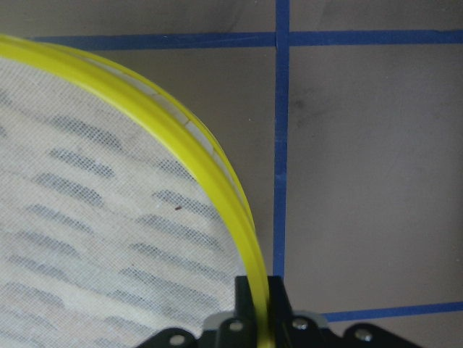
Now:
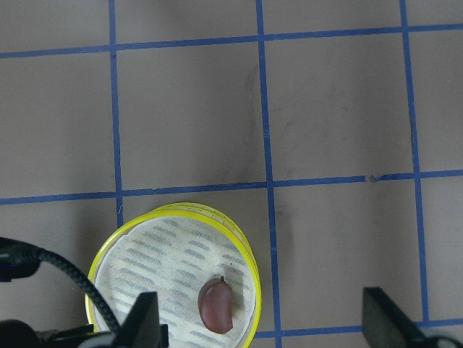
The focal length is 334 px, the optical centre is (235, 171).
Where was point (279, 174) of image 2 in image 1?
[305, 16]
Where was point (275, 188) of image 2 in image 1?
[292, 49]
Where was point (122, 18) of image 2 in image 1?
out of view
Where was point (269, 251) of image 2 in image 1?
[271, 181]
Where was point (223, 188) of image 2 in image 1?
[177, 44]
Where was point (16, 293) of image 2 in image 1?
out of view
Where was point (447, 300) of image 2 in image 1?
out of view
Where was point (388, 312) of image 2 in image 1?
on the gripper
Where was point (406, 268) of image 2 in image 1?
out of view
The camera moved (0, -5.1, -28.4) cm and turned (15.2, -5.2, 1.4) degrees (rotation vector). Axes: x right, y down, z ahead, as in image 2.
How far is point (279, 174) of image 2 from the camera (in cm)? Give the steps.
Same point in image 1: (305, 16)
Lens distortion: small
Without the rotation = (305, 16) rotated by (-15.2, 5.2, -1.4) degrees = (328, 110)
Parallax in y = 110 - 174 = -64 px
Pixels from centre = 110 - 171 = -61 px
Depth = (focal length * move down - pixels from centre * move ahead) / parallax = (334 * (-5.1) - (-61) * (-28.4)) / (-64) = (-1703.4 - 1732.4) / (-64) = -3435.8 / (-64) = 53.7 cm
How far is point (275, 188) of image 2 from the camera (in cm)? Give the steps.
Same point in image 1: (292, 49)
Lens distortion: small
Without the rotation = (292, 49) rotated by (-15.2, 5.2, -1.4) degrees = (318, 140)
Parallax in y = 140 - 188 = -48 px
Pixels from centre = 140 - 171 = -31 px
Depth = (focal length * move down - pixels from centre * move ahead) / parallax = (334 * (-5.1) - (-31) * (-28.4)) / (-48) = (-1703.4 - 880.4) / (-48) = -2583.8 / (-48) = 53.8 cm
